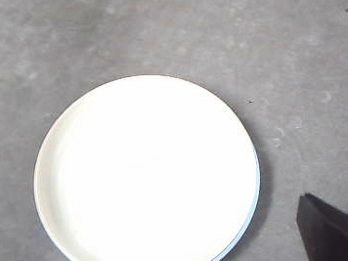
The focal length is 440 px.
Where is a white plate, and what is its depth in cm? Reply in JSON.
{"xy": [147, 178], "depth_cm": 42.5}
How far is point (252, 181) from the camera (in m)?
0.385
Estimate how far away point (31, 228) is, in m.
0.423
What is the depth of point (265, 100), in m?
0.455
